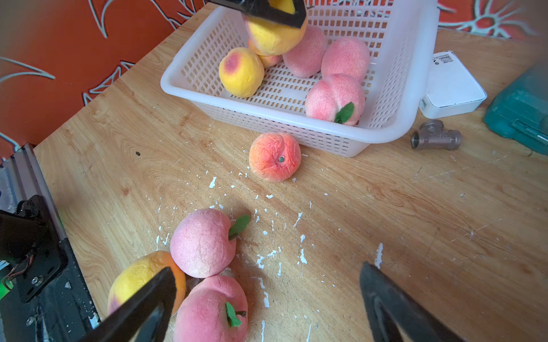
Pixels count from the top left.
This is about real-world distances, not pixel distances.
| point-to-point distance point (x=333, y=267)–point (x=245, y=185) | 16.4 cm |
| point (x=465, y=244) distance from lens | 21.4 cm |
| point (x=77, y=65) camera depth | 51.4 cm |
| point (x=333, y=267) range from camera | 23.2 cm |
